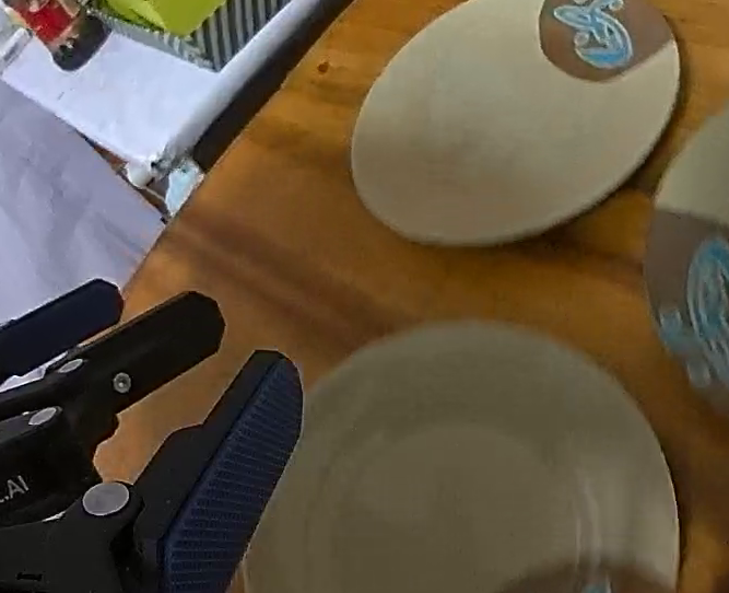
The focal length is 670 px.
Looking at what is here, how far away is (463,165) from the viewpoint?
0.915 ft

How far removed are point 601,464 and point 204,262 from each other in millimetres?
234

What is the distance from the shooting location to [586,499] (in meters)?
0.19

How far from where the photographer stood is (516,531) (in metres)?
0.20

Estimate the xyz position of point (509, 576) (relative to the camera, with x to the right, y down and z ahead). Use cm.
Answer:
(4.0, 8.7, 19.2)

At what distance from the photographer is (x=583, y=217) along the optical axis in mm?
243

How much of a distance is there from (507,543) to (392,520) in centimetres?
4.1

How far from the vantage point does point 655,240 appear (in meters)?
0.20

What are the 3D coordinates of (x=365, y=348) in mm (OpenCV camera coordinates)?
(0, 21, 269)

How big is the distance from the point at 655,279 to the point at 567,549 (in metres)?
0.09

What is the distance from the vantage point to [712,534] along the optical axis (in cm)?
16.9

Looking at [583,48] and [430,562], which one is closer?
[430,562]

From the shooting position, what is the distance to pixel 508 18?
298 mm

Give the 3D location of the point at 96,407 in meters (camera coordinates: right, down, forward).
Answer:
(-0.066, 0.028, 0.153)

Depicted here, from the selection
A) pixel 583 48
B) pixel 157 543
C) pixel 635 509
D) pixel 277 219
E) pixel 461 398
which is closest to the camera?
pixel 157 543

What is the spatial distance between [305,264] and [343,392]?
84mm

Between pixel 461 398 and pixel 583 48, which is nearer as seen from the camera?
pixel 461 398

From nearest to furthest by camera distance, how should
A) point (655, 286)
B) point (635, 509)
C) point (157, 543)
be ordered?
point (157, 543)
point (635, 509)
point (655, 286)

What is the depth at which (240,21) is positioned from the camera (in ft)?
1.47

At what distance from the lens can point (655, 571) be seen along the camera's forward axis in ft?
0.53

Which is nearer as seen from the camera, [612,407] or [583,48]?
[612,407]

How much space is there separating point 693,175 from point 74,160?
109.6 cm

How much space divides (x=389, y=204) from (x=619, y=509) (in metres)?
0.16
